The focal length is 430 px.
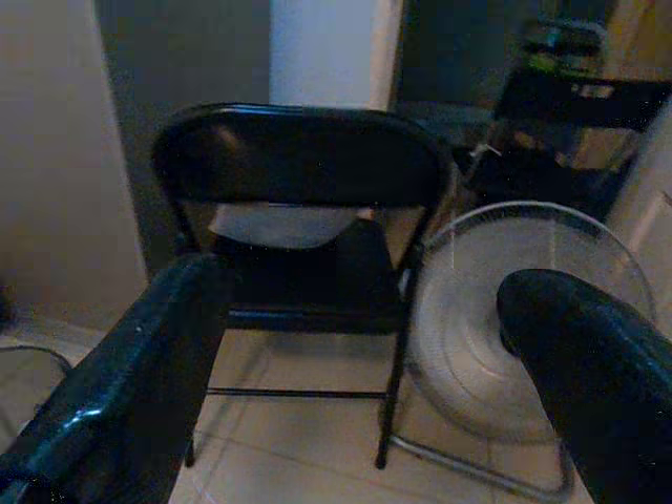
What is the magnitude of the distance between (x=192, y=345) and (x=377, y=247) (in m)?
0.73

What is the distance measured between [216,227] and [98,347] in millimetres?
765

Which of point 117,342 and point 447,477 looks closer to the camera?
point 117,342

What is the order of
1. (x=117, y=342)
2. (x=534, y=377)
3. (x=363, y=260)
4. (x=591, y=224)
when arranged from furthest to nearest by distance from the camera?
1. (x=363, y=260)
2. (x=591, y=224)
3. (x=534, y=377)
4. (x=117, y=342)

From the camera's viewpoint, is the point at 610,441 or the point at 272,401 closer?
the point at 610,441

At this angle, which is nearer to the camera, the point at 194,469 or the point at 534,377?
the point at 534,377

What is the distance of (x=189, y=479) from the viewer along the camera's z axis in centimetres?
78.3

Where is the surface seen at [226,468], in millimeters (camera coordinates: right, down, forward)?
(-201, 406, 795)

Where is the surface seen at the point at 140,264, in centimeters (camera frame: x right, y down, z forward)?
(-35.5, 2.6, 78.2)

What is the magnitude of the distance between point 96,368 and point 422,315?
707mm

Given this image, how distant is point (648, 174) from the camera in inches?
43.86

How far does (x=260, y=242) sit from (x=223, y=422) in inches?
14.58

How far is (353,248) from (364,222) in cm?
8.3

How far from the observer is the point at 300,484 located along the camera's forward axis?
2.545 feet

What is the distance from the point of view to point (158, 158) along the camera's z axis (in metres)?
0.56

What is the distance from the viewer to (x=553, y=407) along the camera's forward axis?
0.08 m

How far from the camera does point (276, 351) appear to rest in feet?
3.27

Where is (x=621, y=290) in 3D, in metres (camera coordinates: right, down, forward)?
(0.455, 0.064, 0.679)

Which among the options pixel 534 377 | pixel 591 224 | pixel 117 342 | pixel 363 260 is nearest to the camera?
pixel 117 342

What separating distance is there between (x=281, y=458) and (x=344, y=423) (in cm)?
13.4

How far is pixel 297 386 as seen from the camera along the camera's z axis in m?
0.93

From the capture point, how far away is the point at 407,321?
0.69m

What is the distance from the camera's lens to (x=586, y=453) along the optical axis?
7.5cm
